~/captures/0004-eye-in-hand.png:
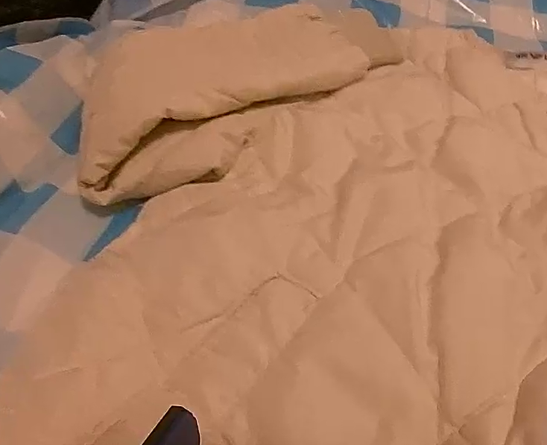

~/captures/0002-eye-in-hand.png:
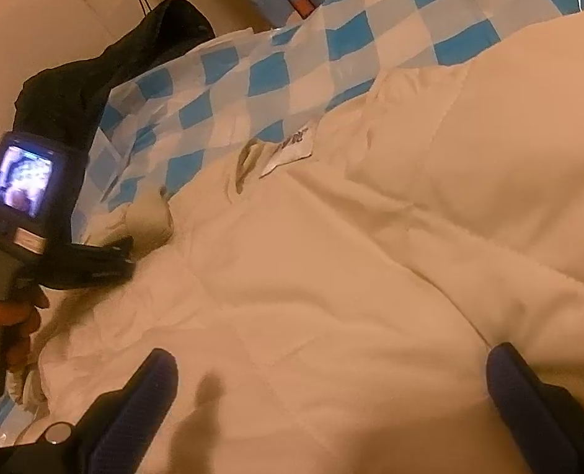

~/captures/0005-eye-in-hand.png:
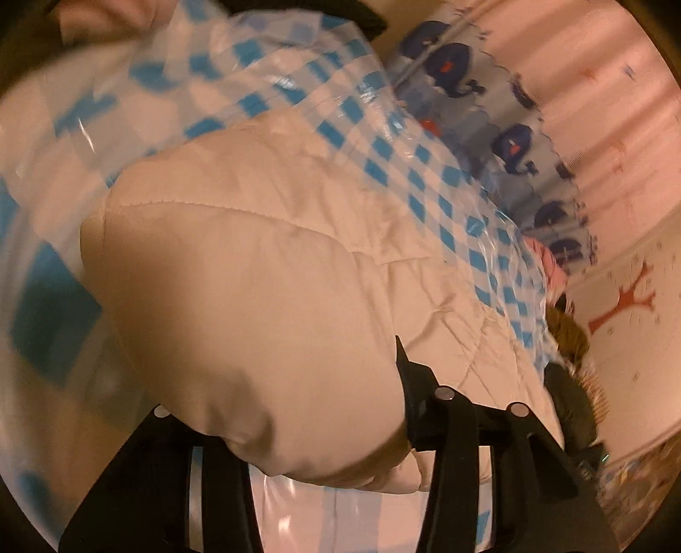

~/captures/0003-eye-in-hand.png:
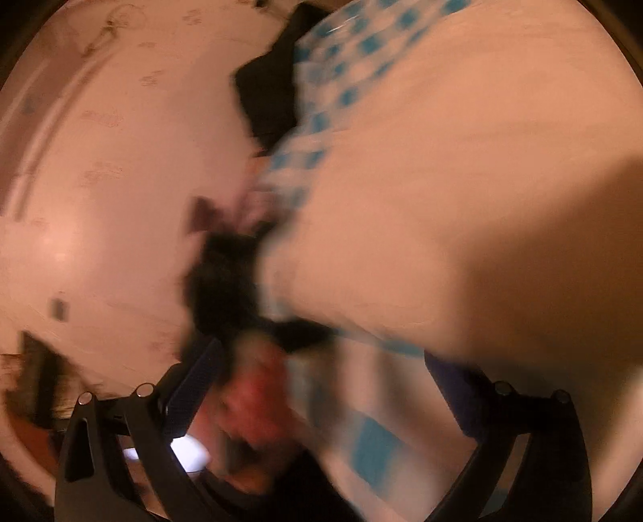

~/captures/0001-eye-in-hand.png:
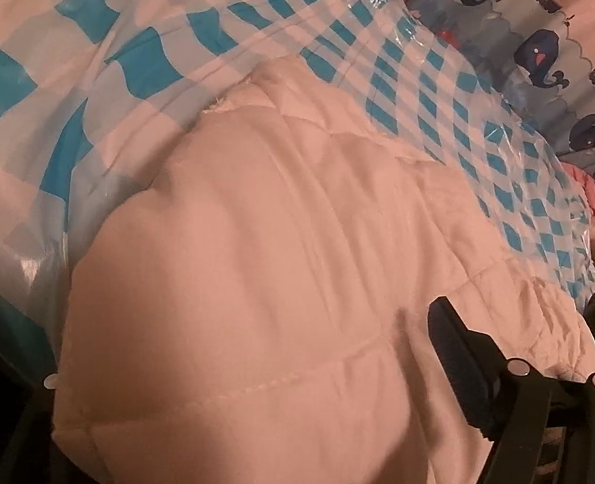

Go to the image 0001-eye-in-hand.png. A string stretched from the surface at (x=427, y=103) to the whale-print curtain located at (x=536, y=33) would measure 72.7 centimetres.
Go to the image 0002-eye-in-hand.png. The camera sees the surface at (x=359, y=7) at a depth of 39.3 centimetres.
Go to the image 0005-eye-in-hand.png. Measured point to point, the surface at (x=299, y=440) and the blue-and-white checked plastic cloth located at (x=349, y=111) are 53.6 centimetres apart.
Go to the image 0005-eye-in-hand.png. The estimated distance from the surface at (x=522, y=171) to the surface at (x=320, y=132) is 94.6 centimetres.
